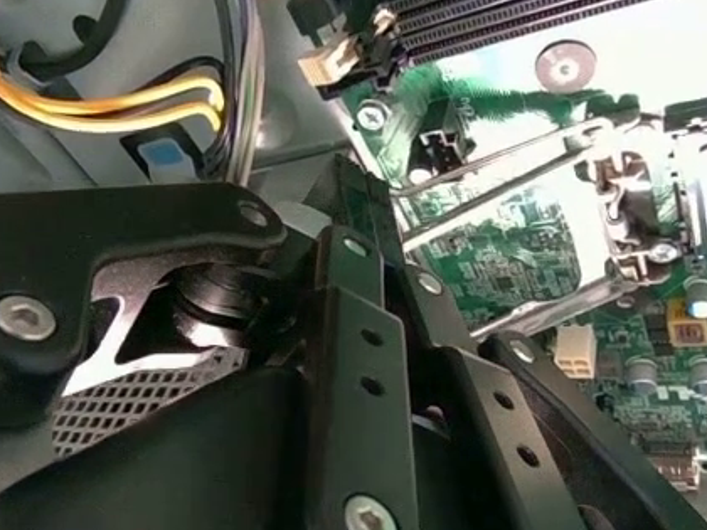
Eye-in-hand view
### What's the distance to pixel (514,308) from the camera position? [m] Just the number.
0.204

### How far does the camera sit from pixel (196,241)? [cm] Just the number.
10.6

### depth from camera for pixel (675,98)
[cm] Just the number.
14.3

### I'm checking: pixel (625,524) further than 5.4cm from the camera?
Yep.

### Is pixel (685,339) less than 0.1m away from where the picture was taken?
Nope.

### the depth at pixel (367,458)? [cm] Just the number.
7.4

